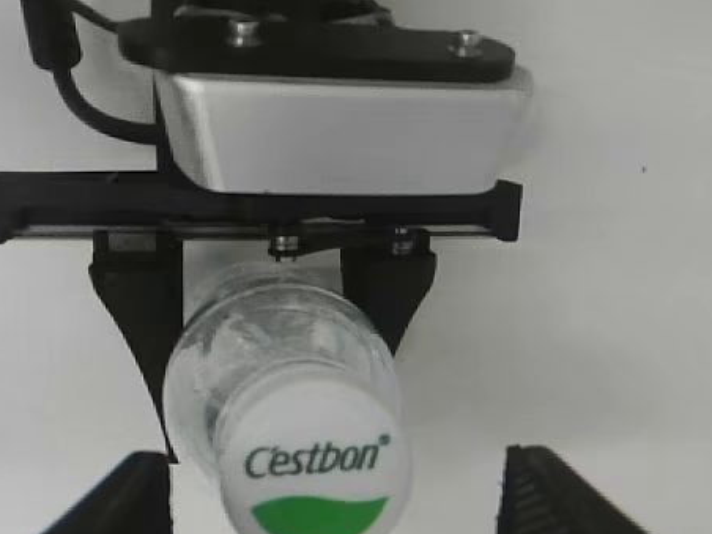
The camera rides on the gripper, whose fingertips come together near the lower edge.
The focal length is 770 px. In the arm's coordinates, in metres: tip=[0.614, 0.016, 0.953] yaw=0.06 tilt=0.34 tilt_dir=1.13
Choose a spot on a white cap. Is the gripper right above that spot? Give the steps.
White cap: at (318, 478)
Spot straight below the gripper: (327, 484)
Gap right in the image ≈ -0.002 m
Gap up in the image ≈ 0.001 m
Image right, in the arm's axes = (cos(yaw), sin(yaw)) = (cos(0.06), sin(0.06)) = (0.998, 0.060)
Image up, in the arm's axes = (-sin(yaw), cos(yaw)) = (-0.060, 0.998)
Move = gap right × image right + gap up × image up = -0.002 × (0.998, 0.060) + 0.001 × (-0.060, 0.998) = (-0.002, 0.001) m
Goal = tip + move = (0.614, 0.016) + (-0.002, 0.001) = (0.612, 0.017) m
Distance to move = √((-0.002)² + 0.001²) = 0.002 m
Lined up (within 0.02 m)? 0.002 < 0.02, so yes
